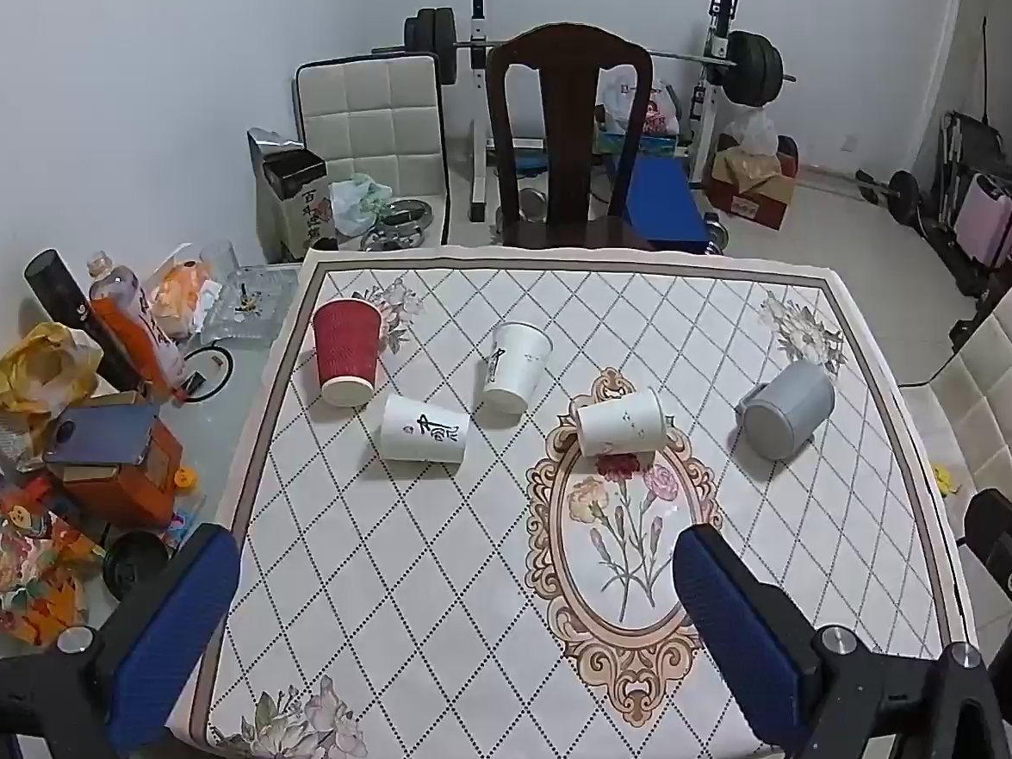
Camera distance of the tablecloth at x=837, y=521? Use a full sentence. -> The camera sees the tablecloth at x=837, y=521 at a depth of 47.4 cm.
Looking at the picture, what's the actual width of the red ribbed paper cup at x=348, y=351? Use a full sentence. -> The red ribbed paper cup at x=348, y=351 has a width of 7.6 cm.
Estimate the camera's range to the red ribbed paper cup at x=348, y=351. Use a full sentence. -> The estimated depth of the red ribbed paper cup at x=348, y=351 from the camera is 59.5 cm.
